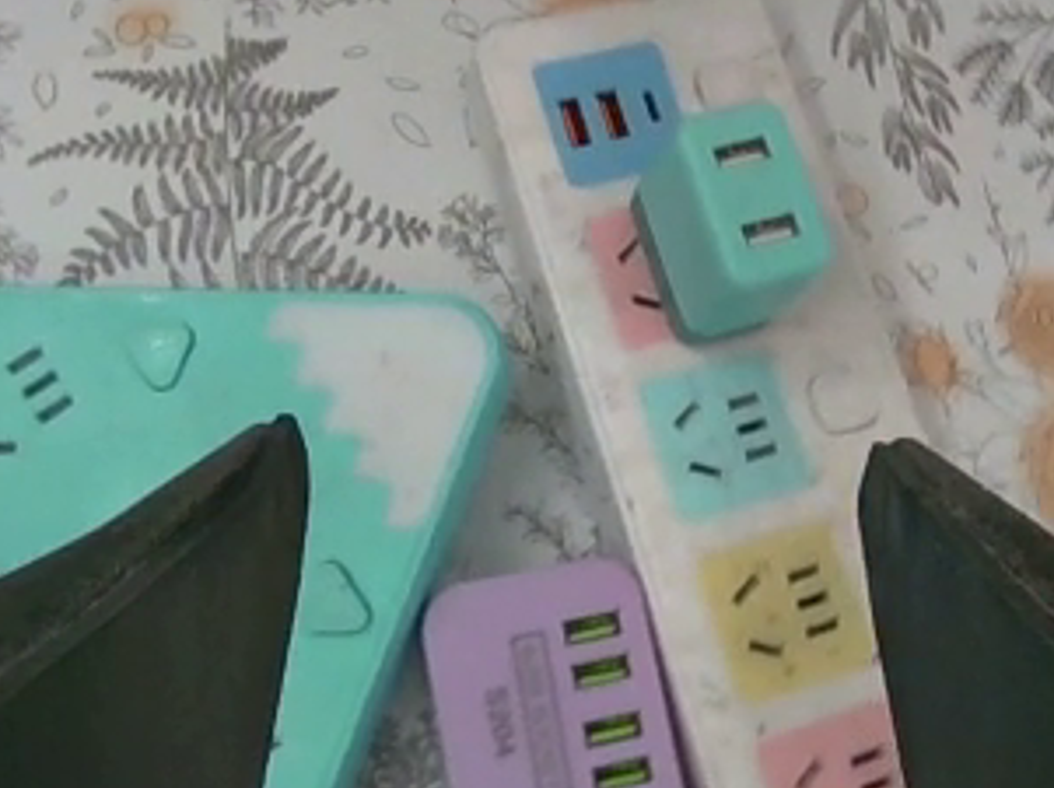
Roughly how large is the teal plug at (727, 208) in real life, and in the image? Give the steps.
Real size: about 5.0 cm
Edge pixels: (700, 112), (761, 328)
Size in pixels = sqrt((761 - 700)^2 + (328 - 112)^2) = 224 px
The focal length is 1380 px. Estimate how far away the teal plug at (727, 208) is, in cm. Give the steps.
Distance from the camera = focal length * real size / size in pixels = 1380 * 5.0 / 224 = 30.8 cm
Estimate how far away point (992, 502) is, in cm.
12.0
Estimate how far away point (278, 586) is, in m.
0.14
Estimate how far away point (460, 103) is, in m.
0.37
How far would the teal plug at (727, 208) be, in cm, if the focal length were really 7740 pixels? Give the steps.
Distance from the camera = focal length * real size / size in pixels = 7740 * 5.0 / 224 = 172.8 cm
